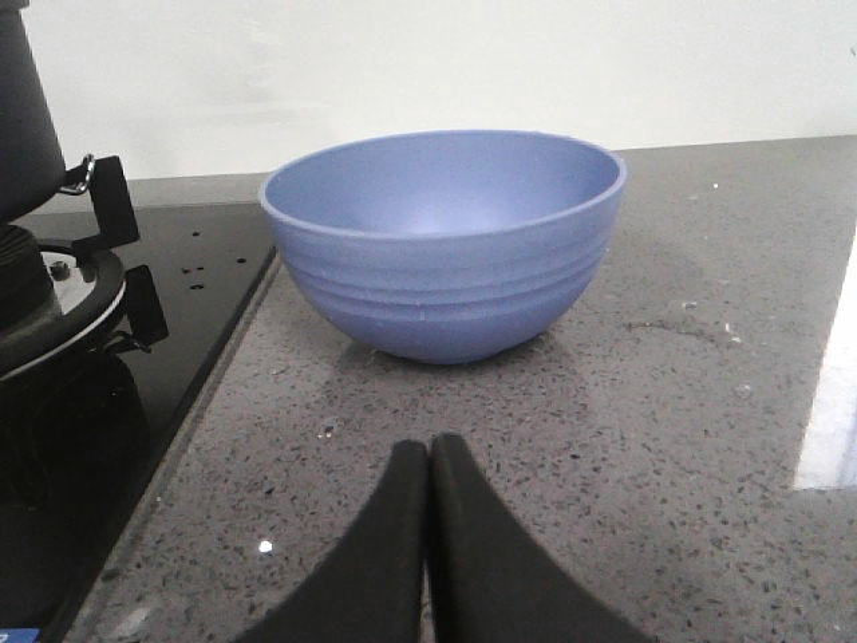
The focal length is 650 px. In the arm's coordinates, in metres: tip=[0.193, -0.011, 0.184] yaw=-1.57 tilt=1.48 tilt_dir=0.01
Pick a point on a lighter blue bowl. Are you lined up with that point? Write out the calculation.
Lighter blue bowl: at (442, 247)
Spot straight below the gripper: below the picture
Gap right in the picture ≈ 0.004 m
Gap up in the picture ≈ 0.106 m
Picture right, in the arm's axes = (cos(yaw), sin(yaw)) = (cos(-1.57), sin(-1.57)) = (0.001, -1.000)
Picture up, in the arm's axes = (-sin(yaw), cos(yaw)) = (1.000, 0.001)
Move = gap right × picture right + gap up × picture up = 0.004 × (0.001, -1.000) + 0.106 × (1.000, 0.001) = (0.106, -0.004) m
New position = tip + move = (0.193, -0.011) + (0.106, -0.004) = (0.299, -0.015) m
Length of the move = √(0.106² + (-0.004)²) = 0.106 m
Lined up (within 0.02 m)? 0.106 ≥ 0.02, so no
